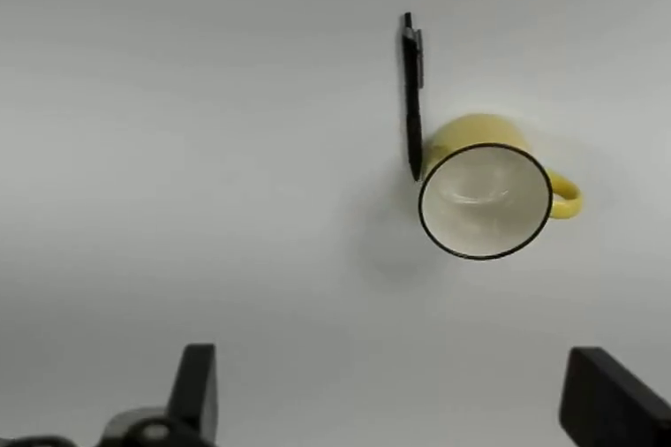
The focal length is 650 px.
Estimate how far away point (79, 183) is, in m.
0.647
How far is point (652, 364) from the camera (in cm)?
65.7
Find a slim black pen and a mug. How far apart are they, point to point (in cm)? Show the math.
Slim black pen: pixel (412, 35), depth ≈ 51.4 cm
Mug: pixel (491, 190), depth ≈ 56.2 cm
Gap in the image plane ≈ 13.9 cm
Depth gap = 56.2 − 51.4 = 4.8 cm
Total distance = √(gap in the image plane² + depth gap²) = √(13.9² + 4.8²) = 14.7 cm
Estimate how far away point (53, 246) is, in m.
0.697
